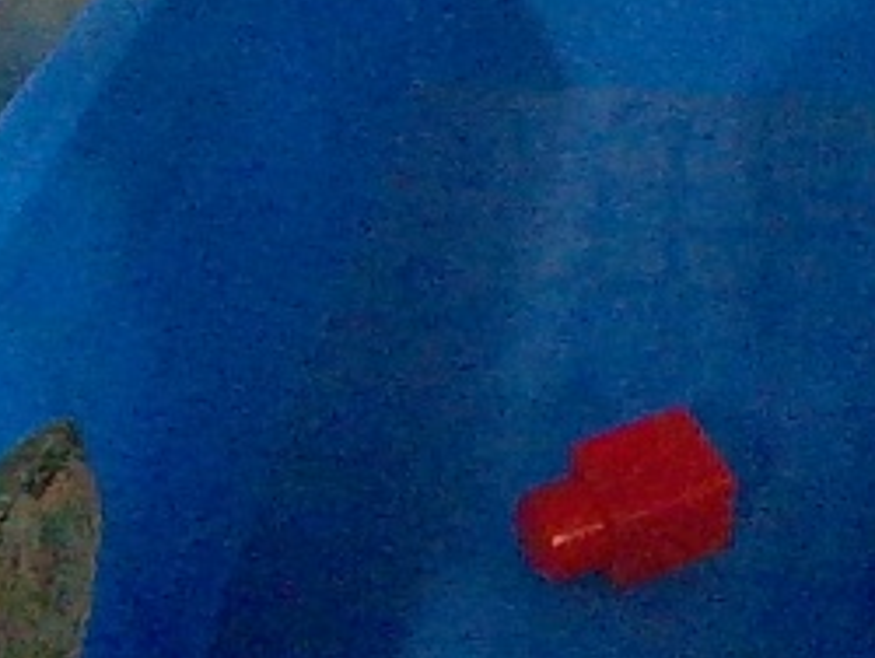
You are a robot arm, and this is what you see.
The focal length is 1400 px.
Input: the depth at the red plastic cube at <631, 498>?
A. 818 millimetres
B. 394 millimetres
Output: B. 394 millimetres
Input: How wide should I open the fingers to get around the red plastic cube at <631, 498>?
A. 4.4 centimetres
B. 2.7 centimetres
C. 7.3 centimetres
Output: A. 4.4 centimetres
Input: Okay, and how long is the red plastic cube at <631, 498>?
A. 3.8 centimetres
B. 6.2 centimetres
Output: B. 6.2 centimetres
